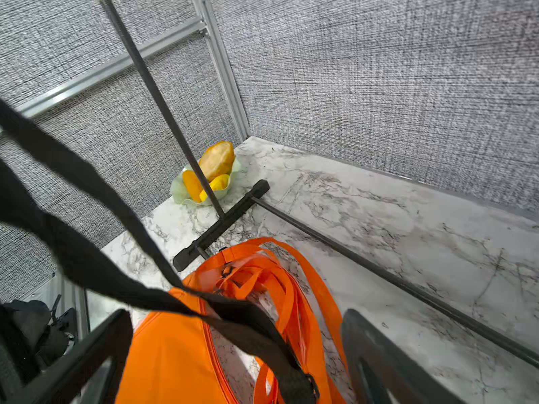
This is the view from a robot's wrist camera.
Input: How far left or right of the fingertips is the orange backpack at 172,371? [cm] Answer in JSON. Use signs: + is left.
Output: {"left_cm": 9.5}
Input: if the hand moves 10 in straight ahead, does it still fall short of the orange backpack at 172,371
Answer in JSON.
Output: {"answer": false}
